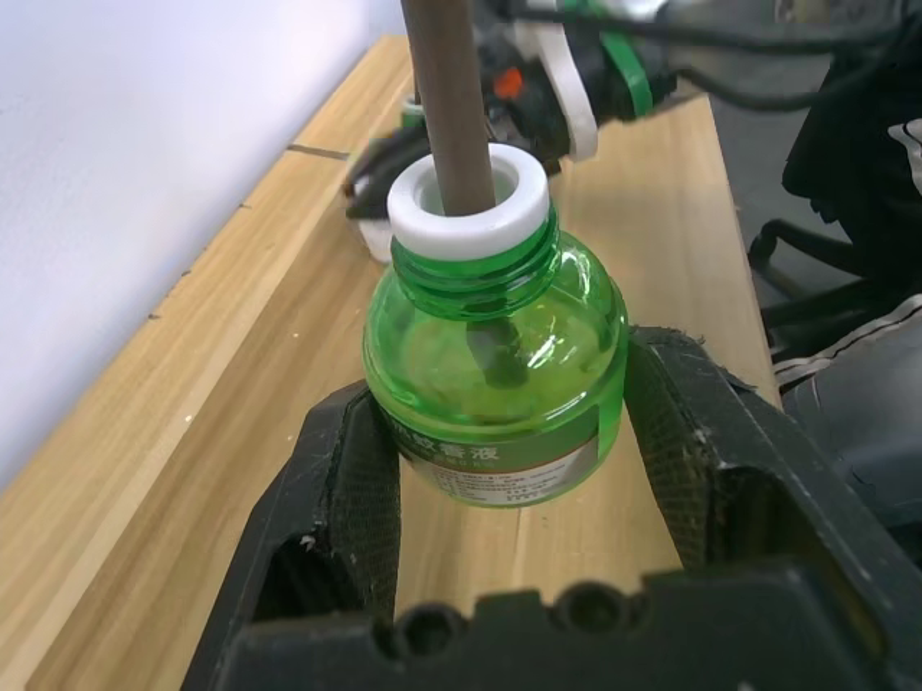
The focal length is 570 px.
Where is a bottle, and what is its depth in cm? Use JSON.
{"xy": [494, 349], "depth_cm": 8.0}
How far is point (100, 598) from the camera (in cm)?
16.2
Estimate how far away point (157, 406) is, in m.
0.209
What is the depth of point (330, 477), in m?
0.071
